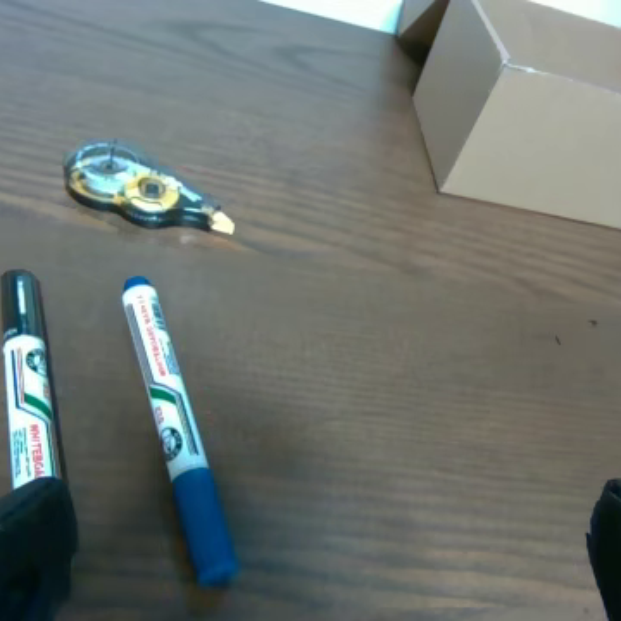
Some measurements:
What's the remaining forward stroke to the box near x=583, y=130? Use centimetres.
~30.8 centimetres.
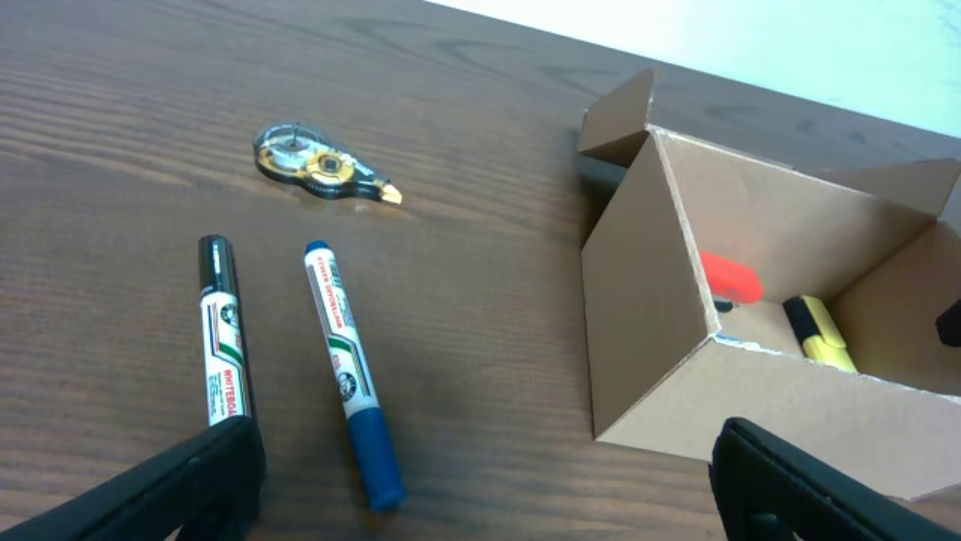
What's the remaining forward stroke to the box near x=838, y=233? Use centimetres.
~21.3 centimetres.
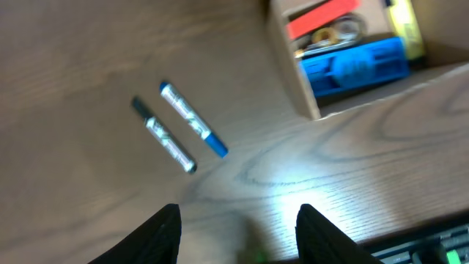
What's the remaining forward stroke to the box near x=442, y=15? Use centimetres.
~23.4 centimetres.
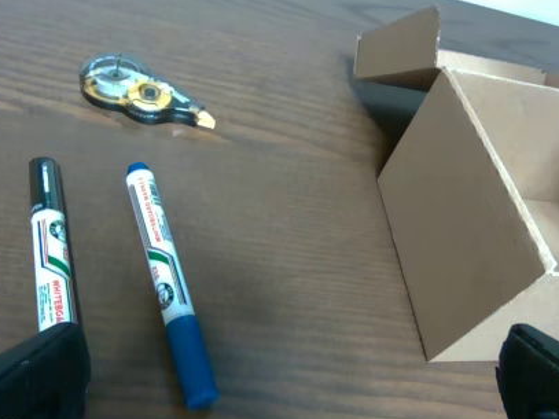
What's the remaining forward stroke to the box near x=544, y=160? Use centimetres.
~21.9 centimetres.
